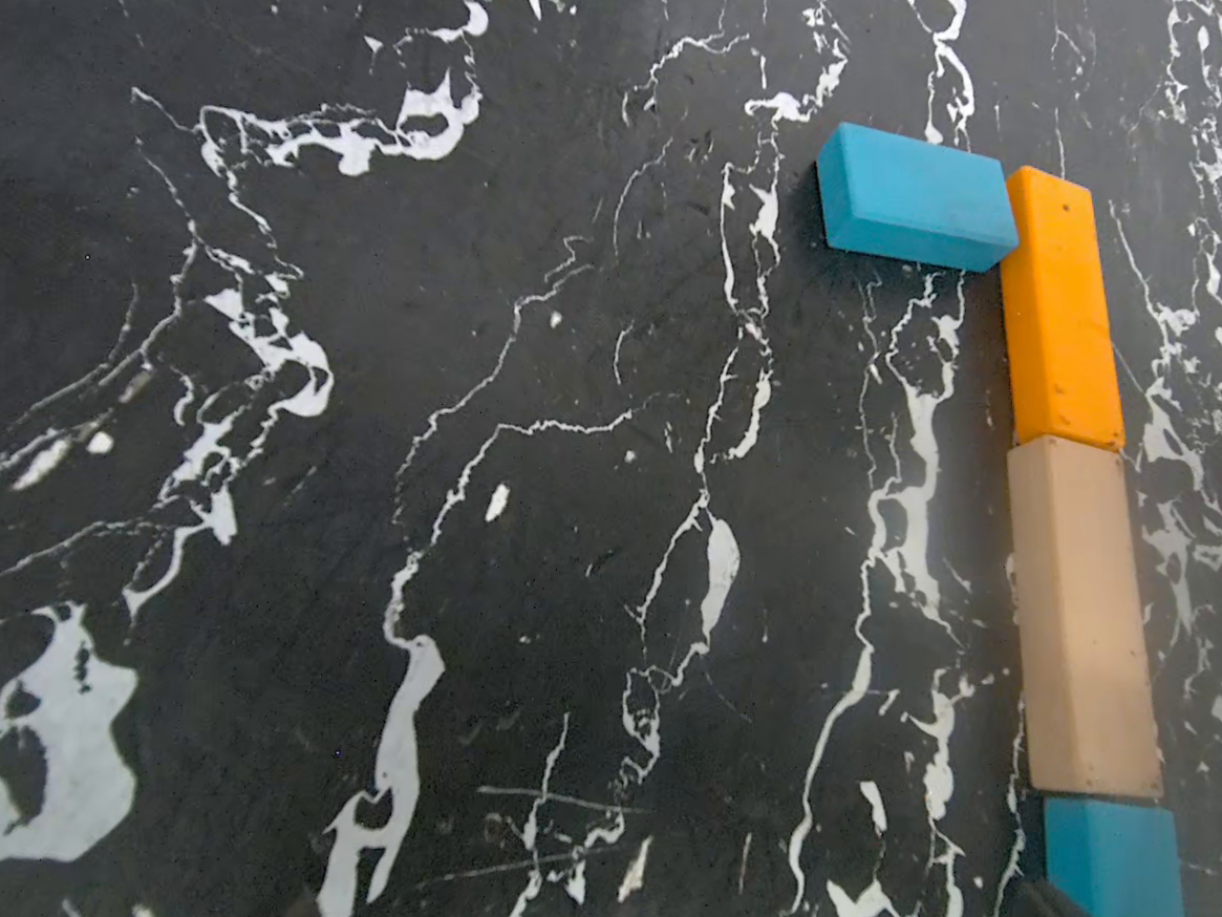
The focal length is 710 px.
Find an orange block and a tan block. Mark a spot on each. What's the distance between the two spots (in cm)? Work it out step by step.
Orange block: pixel (1063, 396), depth ≈ 20.6 cm
Tan block: pixel (1091, 728), depth ≈ 17.9 cm
Offset across the image ≈ 8.4 cm
Depth offset = 20.6 - 17.9 = 2.7 cm
Distance = √(offset across the image² + depth offset²) = √(8.4² + 2.7²) = 8.8 cm
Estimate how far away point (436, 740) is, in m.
0.140
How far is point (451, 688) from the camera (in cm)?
14.3
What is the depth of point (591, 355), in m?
0.172
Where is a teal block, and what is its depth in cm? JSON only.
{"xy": [916, 199], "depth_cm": 20.5}
